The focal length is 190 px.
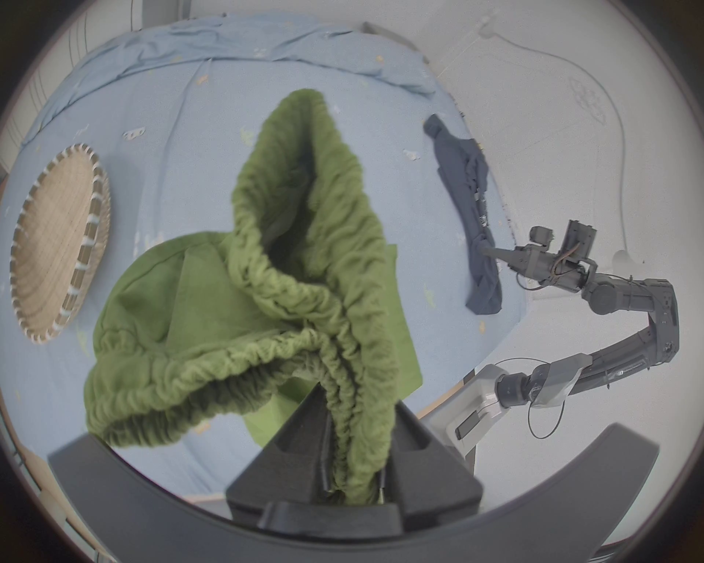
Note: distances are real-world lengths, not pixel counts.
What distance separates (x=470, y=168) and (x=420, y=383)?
0.695 metres

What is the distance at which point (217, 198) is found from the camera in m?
0.225

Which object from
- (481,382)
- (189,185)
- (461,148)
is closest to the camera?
(189,185)

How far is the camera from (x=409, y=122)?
1.465ft

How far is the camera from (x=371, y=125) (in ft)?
1.238

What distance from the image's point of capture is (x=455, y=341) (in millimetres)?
387

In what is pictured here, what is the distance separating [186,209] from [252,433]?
1.040 feet

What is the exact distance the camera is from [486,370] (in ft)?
1.404

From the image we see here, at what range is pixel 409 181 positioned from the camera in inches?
15.53

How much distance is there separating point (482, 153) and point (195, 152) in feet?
3.194

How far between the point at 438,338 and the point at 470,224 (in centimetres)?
32.6

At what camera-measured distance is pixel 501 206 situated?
637 mm

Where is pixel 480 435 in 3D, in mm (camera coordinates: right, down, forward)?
(311, 372, 323)

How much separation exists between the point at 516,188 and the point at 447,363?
798 mm

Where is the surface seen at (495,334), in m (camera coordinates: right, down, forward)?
(0.428, 0.157, 0.471)

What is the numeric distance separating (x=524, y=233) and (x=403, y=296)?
736mm

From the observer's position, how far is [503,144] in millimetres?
586

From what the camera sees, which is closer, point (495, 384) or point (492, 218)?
point (495, 384)

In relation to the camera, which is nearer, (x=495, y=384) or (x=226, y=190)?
(x=226, y=190)

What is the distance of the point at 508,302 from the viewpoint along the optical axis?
52.8 centimetres

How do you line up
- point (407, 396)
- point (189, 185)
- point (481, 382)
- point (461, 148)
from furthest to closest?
point (461, 148), point (481, 382), point (407, 396), point (189, 185)

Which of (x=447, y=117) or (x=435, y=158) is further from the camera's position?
(x=447, y=117)

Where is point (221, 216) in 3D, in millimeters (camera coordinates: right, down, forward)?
(-182, -92, 226)
